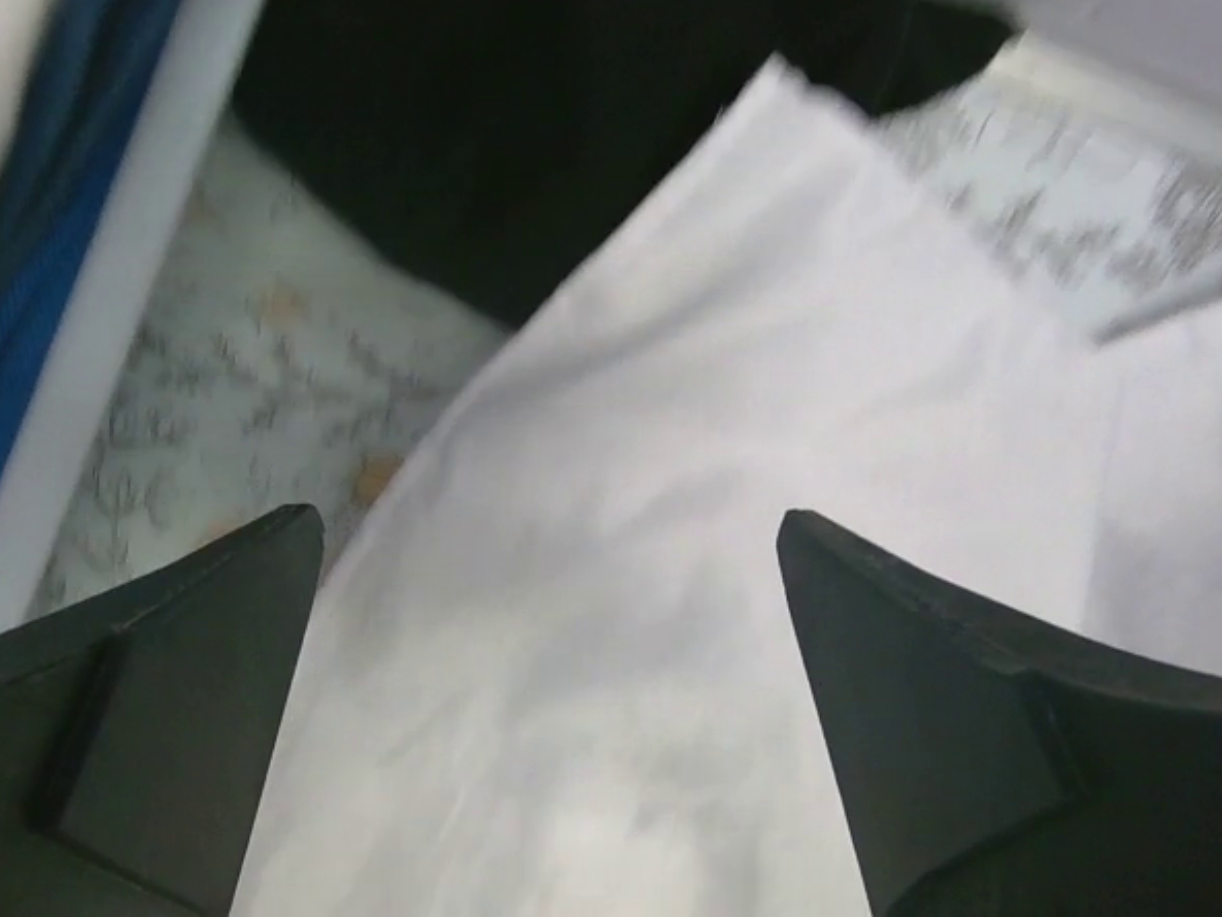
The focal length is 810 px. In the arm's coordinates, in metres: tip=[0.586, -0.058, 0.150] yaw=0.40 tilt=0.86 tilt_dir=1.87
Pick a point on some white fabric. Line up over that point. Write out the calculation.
White fabric: pixel (552, 715)
Going straight down, the gripper lands at: (510, 473)
Offset right in the picture ≈ 0.016 m
Offset up in the picture ≈ -0.084 m
Picture right, in the arm's axes = (cos(yaw), sin(yaw)) = (cos(0.40), sin(0.40)) = (0.921, 0.389)
Picture up, in the arm's axes = (-sin(yaw), cos(yaw)) = (-0.389, 0.921)
Move = offset right × picture right + offset up × picture up = 0.016 × (0.921, 0.389) + (-0.084) × (-0.389, 0.921) = (0.047, -0.071) m
Goal = tip + move = (0.586, -0.058) + (0.047, -0.071) = (0.633, -0.129) m
Length of the move = √(0.047² + (-0.071)²) = 0.085 m
Lined up before the move (within 0.02 m)? 0.085 ≥ 0.02, so no
